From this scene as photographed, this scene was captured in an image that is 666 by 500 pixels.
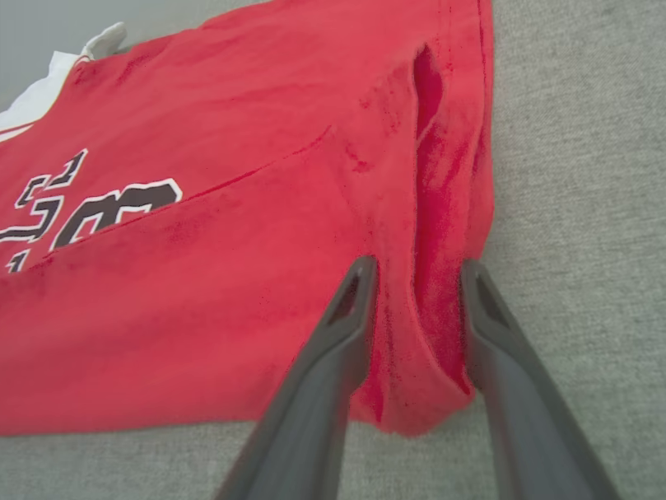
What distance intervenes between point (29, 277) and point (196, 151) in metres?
0.097

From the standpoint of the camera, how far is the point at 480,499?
9.7 cm

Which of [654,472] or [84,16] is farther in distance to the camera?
[84,16]

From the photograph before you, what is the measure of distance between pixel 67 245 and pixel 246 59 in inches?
4.90

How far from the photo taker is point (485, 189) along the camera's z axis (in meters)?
0.119

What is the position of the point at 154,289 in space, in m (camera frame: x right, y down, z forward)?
(-0.066, 0.015, 0.167)

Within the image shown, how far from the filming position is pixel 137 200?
0.200m

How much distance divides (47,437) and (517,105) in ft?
0.728

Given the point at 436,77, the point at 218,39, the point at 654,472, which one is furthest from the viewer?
the point at 218,39

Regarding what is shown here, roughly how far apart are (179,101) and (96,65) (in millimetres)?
115

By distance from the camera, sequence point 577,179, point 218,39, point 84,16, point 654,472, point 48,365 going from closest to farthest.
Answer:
1. point 654,472
2. point 577,179
3. point 48,365
4. point 218,39
5. point 84,16

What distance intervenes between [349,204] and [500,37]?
0.096m

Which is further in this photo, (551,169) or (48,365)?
(48,365)

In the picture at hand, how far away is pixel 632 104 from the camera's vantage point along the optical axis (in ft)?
0.375

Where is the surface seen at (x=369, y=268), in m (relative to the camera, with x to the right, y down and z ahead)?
(0.009, 0.004, 0.095)

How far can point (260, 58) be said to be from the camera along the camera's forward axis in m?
0.208

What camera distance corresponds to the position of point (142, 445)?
0.155 meters

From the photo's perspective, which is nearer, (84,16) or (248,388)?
(248,388)

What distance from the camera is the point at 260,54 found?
209 millimetres

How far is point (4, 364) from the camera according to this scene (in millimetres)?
190

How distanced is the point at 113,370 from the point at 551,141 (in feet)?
0.575

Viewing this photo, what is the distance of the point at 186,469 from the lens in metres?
0.144

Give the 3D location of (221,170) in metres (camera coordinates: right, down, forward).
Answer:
(-0.046, -0.033, 0.179)
